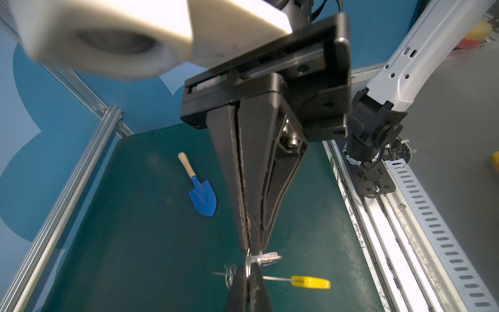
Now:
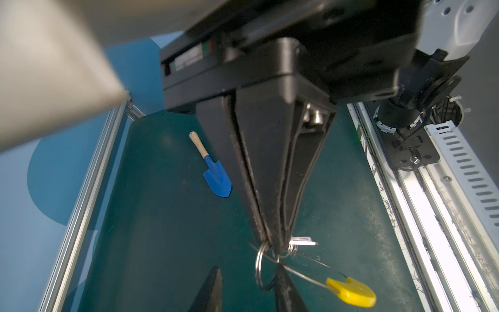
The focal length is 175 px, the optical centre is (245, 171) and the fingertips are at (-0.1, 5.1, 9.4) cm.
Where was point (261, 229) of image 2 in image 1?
[244, 221]
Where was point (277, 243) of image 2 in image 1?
[255, 238]
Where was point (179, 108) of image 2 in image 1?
[191, 116]
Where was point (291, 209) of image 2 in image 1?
[270, 211]
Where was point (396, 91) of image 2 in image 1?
[346, 129]
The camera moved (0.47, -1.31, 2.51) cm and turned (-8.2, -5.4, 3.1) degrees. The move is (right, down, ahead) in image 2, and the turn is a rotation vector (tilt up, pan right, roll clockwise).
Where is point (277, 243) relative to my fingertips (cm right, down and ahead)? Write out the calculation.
Match in image 1: (255, 238)
Lens distortion: small
With the camera's turn undone = (255, 238) rotated by (8.2, 5.4, -3.1) degrees = (274, 210)
Shift in y = 210 − 243 = -33 px
Pixels from centre = 210 − 171 = 39 px
Depth = (focal length × move down − pixels from centre × move ahead) / shift = (175 × (-1.31) − 39 × 2.51) / (-33) = (-229.25 − 97.89) / (-33) = -327.14 / (-33) = 9.9 cm
Right of the camera ≈ 1.9 cm
Down from the camera ≈ 3.7 cm
From the fingertips = (right, down, depth) − fingertips = (1.9, 3.7, 9.9) − (-0.1, 5.1, 9.4) = (2.0, -1.4, 0.5) cm
Is that point where the fingertips would close? maybe
